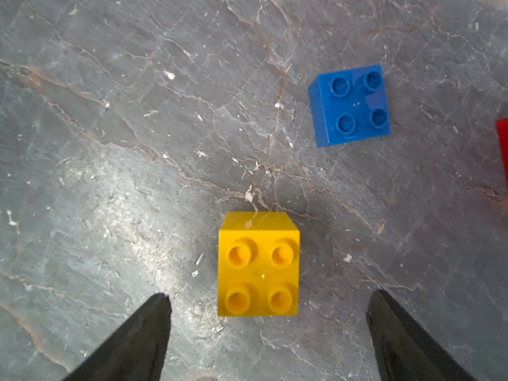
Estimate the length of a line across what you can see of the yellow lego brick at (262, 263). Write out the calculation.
True size ≈ 3.2 cm
Edges: (218, 263), (298, 264)
Size in the image = sqrt((298 - 218)^2 + (264 - 263)^2) = 80 px
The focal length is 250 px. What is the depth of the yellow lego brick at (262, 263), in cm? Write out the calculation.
Depth = focal length * true size / size in the image = 250 * 3.2 / 80 = 10.0 cm
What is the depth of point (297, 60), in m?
0.134
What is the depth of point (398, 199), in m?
0.142
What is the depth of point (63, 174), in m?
0.125
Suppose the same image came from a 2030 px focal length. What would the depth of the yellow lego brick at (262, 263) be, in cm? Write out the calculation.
Depth = focal length * true size / size in the image = 2030 * 3.2 / 80 = 81.2 cm
